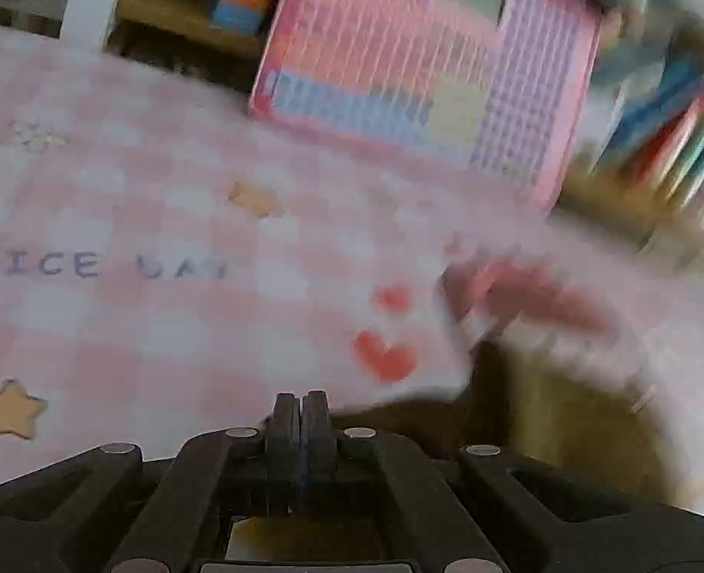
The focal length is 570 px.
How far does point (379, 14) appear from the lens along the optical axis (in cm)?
42.8

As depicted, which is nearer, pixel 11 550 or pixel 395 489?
pixel 11 550

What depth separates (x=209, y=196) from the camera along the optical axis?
0.323 metres

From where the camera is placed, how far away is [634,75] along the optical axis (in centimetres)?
57.0

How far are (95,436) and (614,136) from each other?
0.649m

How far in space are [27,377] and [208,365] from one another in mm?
76

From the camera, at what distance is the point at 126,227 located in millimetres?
269

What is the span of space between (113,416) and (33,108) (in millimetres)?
229

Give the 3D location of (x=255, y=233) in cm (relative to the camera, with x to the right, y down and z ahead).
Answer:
(-5.4, -3.0, 31.6)

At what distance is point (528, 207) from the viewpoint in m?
0.536

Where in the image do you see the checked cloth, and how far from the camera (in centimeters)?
[1, 276], 20.8 centimeters

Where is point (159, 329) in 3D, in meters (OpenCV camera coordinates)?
(-0.081, 0.019, 0.232)

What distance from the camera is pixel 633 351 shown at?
435 mm

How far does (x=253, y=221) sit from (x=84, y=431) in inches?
6.82

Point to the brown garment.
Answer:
[536,429]

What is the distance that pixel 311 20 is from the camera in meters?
0.411

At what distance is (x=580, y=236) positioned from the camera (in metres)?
0.589

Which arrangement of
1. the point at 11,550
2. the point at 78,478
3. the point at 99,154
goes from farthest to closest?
the point at 99,154 → the point at 78,478 → the point at 11,550

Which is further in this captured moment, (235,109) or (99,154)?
(235,109)
